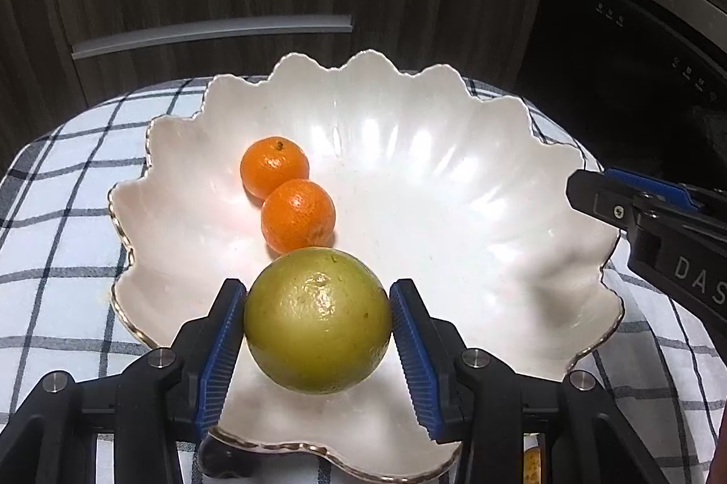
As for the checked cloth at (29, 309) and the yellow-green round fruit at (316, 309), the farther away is the checked cloth.
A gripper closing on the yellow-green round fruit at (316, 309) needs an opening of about 0.042 m.
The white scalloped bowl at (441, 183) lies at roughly 0.270 m from the camera.
